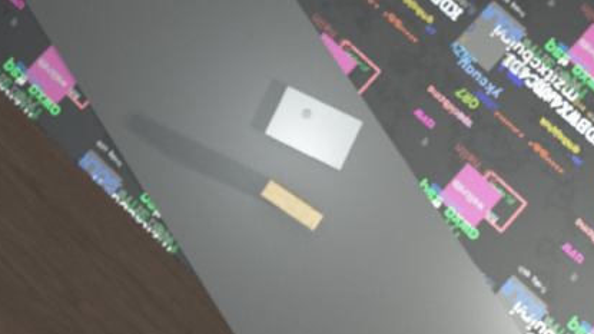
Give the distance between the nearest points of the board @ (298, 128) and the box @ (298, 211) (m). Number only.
0.033
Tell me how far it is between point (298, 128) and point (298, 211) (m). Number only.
0.091
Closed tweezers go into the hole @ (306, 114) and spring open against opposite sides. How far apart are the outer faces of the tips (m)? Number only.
0.010
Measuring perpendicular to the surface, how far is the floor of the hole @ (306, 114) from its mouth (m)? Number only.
0.005
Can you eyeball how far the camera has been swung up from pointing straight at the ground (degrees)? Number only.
1
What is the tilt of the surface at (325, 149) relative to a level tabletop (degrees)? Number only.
0
